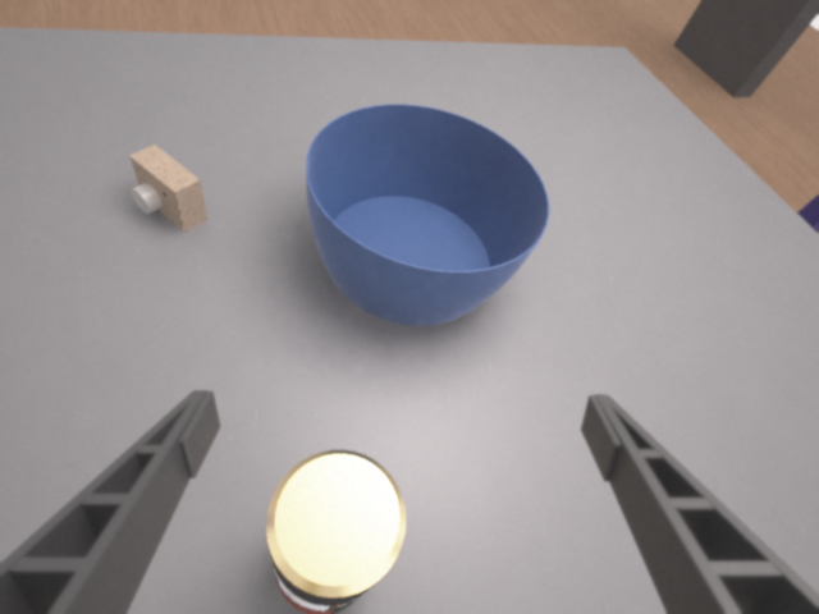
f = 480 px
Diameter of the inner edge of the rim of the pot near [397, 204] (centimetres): 21.1
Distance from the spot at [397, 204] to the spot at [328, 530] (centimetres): 38.2
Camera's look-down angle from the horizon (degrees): 52
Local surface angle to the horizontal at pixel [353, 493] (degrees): 0
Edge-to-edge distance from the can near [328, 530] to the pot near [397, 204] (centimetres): 14.8
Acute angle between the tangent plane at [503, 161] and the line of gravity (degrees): 4
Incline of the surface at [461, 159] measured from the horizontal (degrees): 81
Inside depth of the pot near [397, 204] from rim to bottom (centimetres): 10.0
